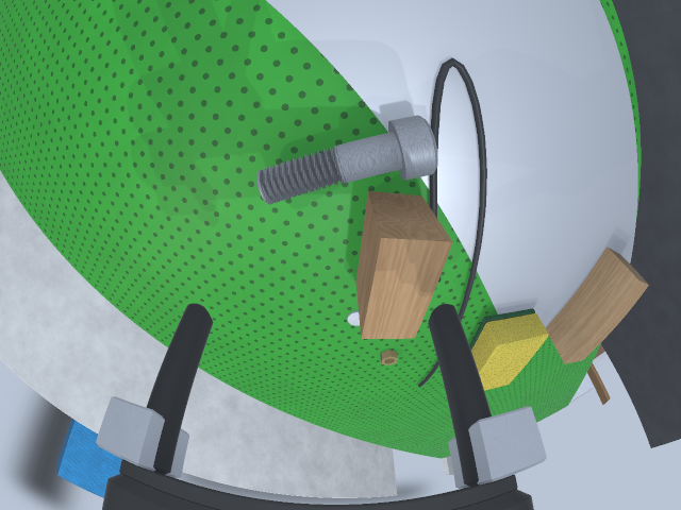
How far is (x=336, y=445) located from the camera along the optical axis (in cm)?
70.3

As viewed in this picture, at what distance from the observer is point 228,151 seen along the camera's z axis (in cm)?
13.6

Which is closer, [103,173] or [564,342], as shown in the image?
[103,173]

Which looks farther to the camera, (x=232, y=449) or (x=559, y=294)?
(x=232, y=449)

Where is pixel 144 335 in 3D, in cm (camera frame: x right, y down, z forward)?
(-38.7, 15.9, 40.7)

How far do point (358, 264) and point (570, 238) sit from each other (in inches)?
7.63

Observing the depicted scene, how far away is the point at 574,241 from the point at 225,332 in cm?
34.1

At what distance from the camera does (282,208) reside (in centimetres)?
16.0

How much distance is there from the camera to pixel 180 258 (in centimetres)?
18.1

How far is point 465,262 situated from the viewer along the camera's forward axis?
189mm

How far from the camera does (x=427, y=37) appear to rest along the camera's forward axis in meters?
0.098

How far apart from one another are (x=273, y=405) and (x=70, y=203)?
363 mm

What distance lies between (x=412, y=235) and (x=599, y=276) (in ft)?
0.834

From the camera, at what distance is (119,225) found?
160 mm

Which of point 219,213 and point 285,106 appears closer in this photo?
point 285,106

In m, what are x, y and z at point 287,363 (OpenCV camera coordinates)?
(-0.057, 0.118, 0.267)

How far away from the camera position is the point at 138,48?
89 mm

